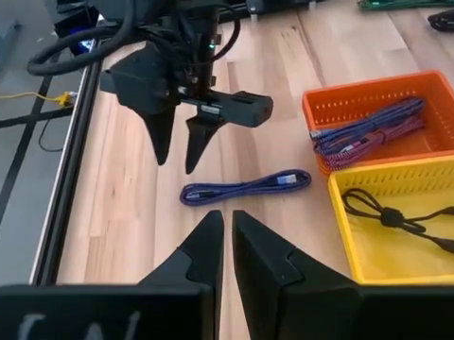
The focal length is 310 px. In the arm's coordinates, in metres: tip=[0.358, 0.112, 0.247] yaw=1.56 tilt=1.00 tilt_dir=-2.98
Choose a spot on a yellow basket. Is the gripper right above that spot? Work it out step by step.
Yellow basket: at (422, 185)
Where the gripper would land: (276, 333)
Error right in the image ≈ 0.173 m
Error up in the image ≈ 0.128 m
Image right, in the arm's axes = (cos(yaw), sin(yaw)) = (cos(1.56), sin(1.56)) = (0.011, 1.000)
Image up, in the arm's axes = (-sin(yaw), cos(yaw)) = (-1.000, 0.011)
Move = error right × image right + error up × image up = 0.173 × (0.011, 1.000) + 0.128 × (-1.000, 0.011) = (-0.126, 0.174) m
New position = tip + move = (0.358, 0.112) + (-0.126, 0.174) = (0.232, 0.286) m
Distance to move = √((-0.126)² + 0.174²) = 0.215 m
Lined up (within 0.02 m)? 0.215 ≥ 0.02, so no
